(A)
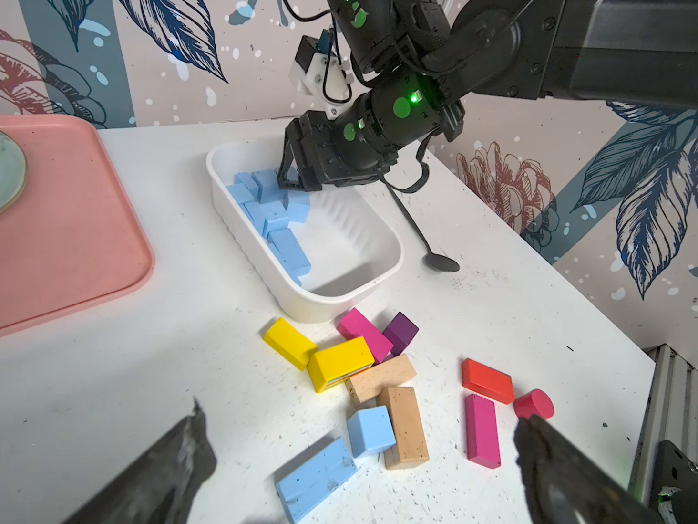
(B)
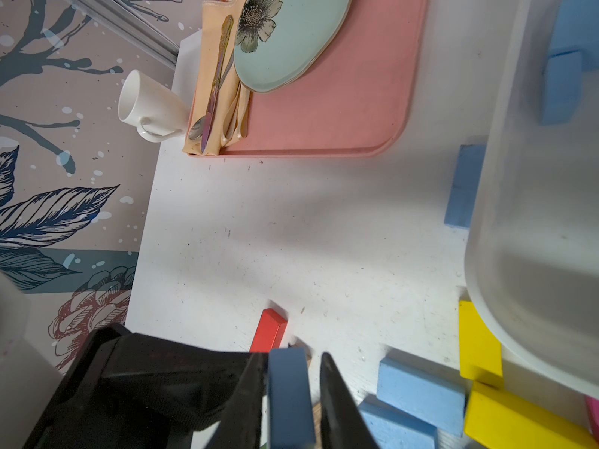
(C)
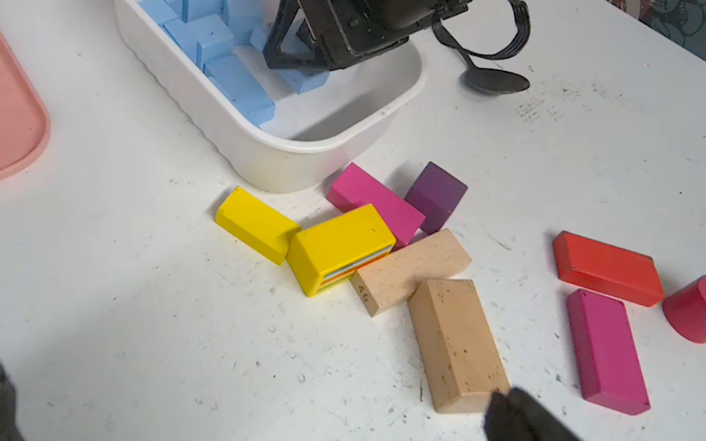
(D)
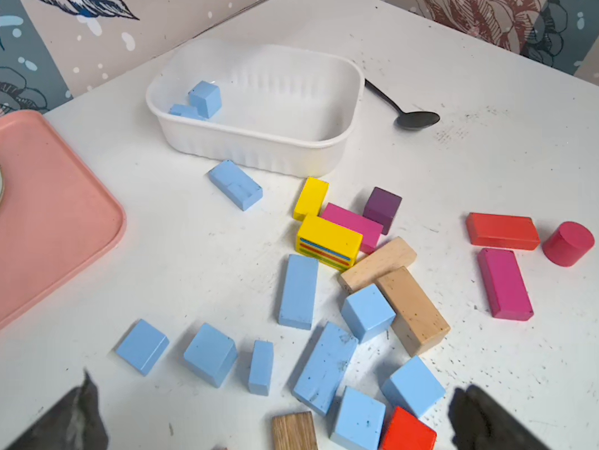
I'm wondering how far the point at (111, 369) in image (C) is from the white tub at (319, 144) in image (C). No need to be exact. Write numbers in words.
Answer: Sixteen centimetres.
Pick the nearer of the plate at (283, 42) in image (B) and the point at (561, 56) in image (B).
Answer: The point at (561, 56) in image (B).
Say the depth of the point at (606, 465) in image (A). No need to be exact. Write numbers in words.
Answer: Thirty-eight centimetres.
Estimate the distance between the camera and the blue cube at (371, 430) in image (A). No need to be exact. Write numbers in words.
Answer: Twenty-eight centimetres.
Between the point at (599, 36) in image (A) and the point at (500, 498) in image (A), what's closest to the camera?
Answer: The point at (599, 36) in image (A).
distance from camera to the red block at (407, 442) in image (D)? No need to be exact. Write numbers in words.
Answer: Twenty-seven centimetres.
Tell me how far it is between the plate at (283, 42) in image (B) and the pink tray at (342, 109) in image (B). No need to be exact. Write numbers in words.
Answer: Fourteen centimetres.
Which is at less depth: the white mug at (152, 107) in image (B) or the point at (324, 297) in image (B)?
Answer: The point at (324, 297) in image (B).
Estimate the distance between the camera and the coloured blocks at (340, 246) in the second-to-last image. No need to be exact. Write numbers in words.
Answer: Thirty-one centimetres.
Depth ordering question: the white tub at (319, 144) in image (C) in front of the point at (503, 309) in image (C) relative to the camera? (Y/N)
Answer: Y.
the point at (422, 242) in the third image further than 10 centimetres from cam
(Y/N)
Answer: Y.
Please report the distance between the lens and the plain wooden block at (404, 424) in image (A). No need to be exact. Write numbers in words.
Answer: Thirty centimetres.
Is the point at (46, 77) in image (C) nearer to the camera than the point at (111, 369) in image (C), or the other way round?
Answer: The point at (111, 369) in image (C).
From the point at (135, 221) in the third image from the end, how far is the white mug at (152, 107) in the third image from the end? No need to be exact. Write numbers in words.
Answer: Thirty centimetres.
